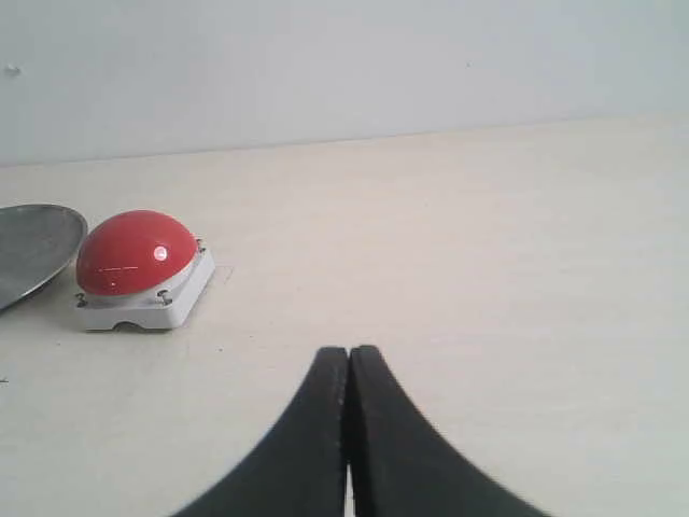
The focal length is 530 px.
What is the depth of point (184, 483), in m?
0.299
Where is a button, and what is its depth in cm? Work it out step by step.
Location: (138, 260)
Edge pixels: (145, 210), (145, 329)
Apparent span = 329 - 210 = 119 px
True span ≈ 9.2 cm
Depth = focal length × true span / apparent span = 530 × 9.2 / 119 = 41.0 cm
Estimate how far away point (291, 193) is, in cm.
57.4
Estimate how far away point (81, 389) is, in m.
0.367
